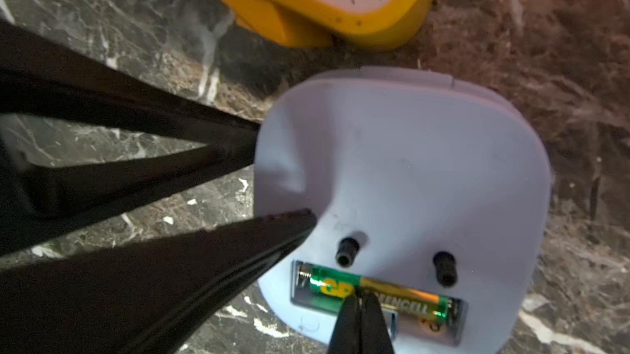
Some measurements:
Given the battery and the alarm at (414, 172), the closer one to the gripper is the battery.
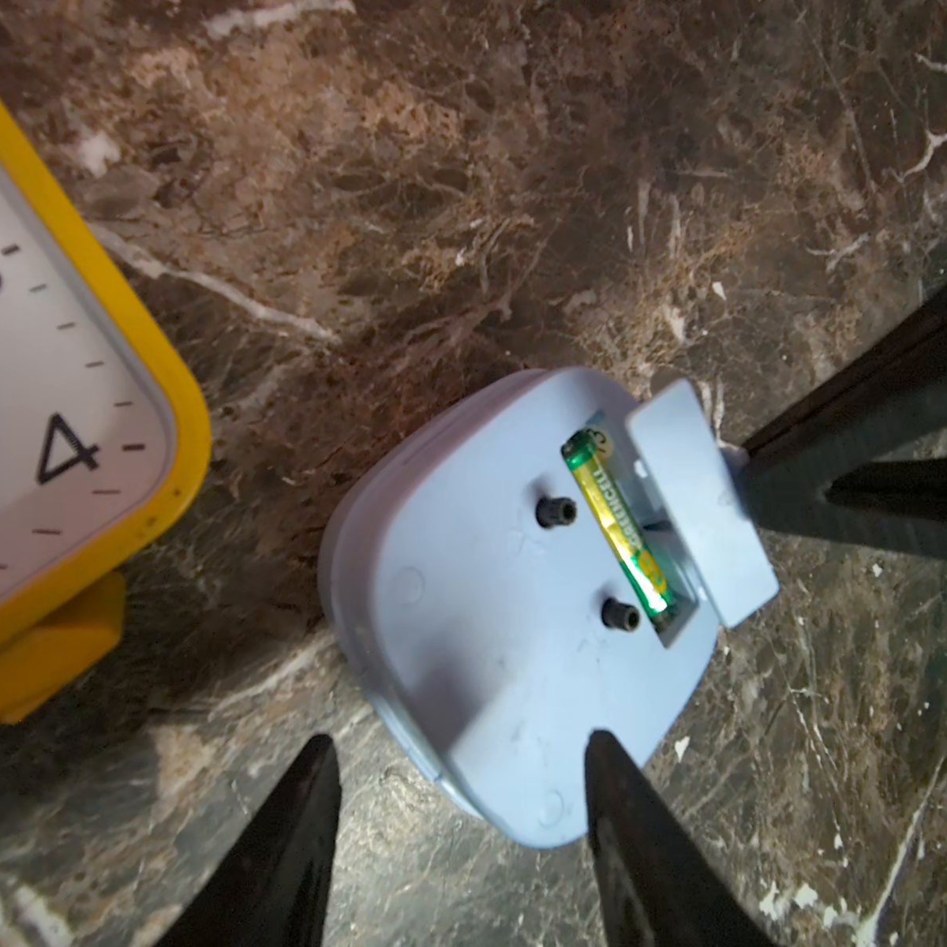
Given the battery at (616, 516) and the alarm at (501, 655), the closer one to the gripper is the alarm.
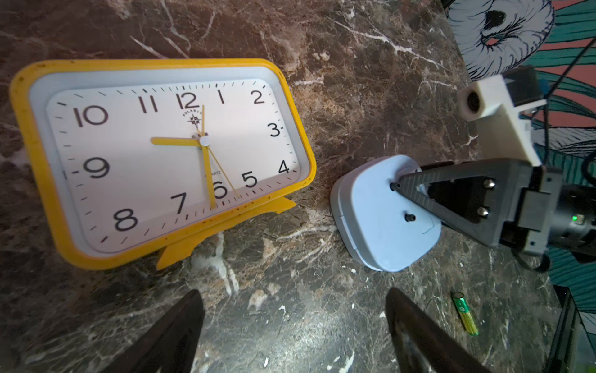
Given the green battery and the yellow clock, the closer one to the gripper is the yellow clock.
